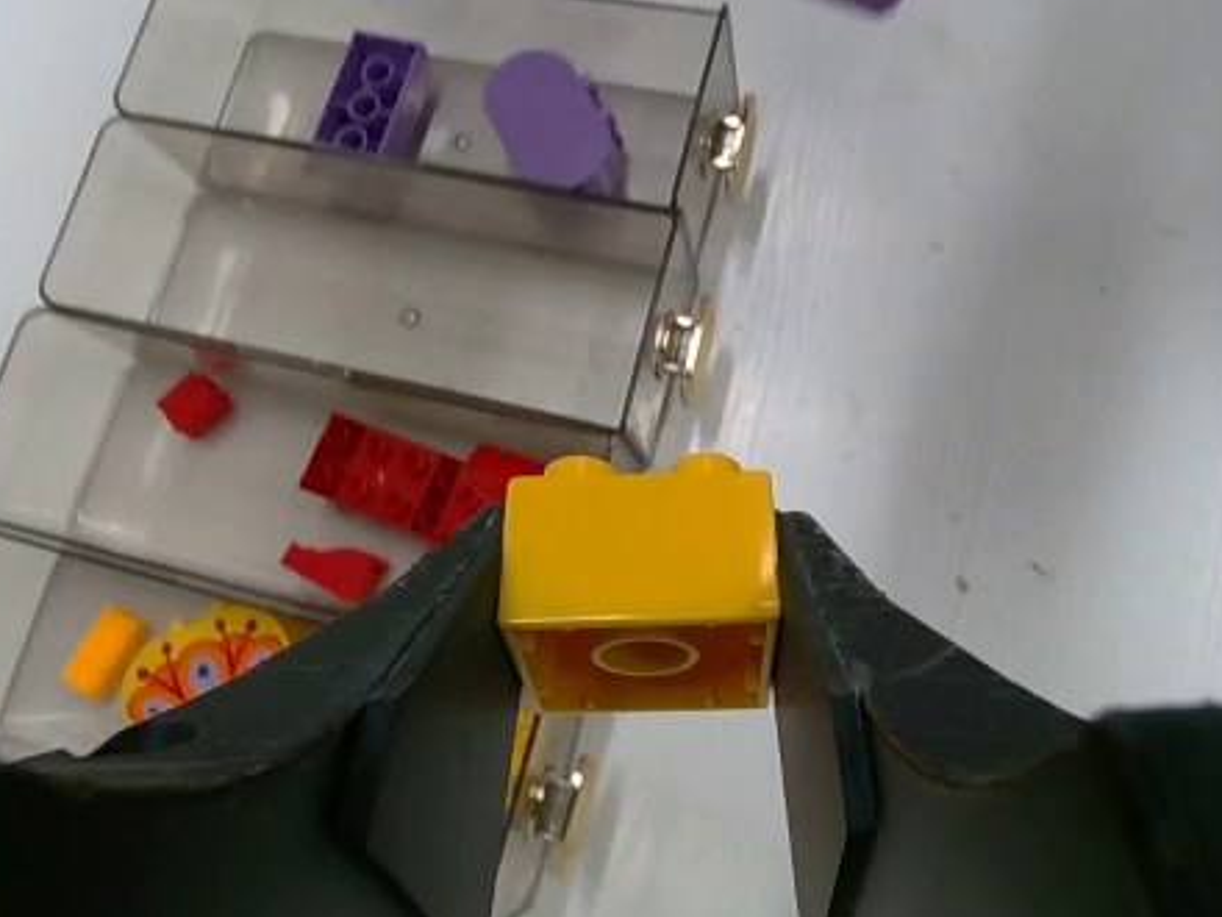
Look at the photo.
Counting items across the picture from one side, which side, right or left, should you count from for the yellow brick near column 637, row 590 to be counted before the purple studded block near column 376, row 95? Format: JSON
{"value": "right"}
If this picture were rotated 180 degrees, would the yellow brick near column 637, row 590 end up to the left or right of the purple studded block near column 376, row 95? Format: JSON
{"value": "left"}
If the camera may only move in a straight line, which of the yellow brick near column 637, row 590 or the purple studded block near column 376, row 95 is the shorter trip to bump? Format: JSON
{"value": "the yellow brick"}
